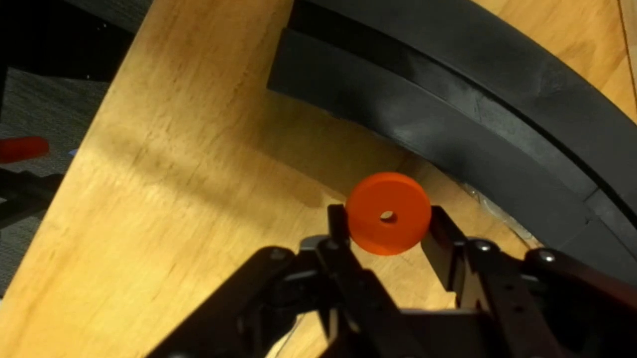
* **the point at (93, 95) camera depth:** 943 mm
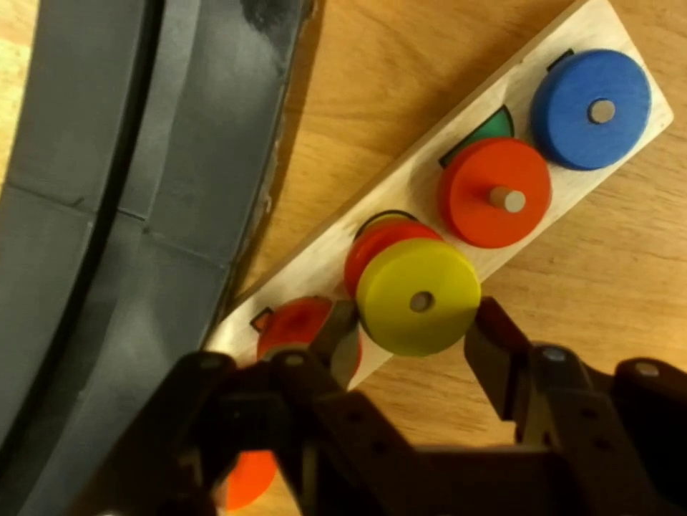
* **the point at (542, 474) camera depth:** 92 mm
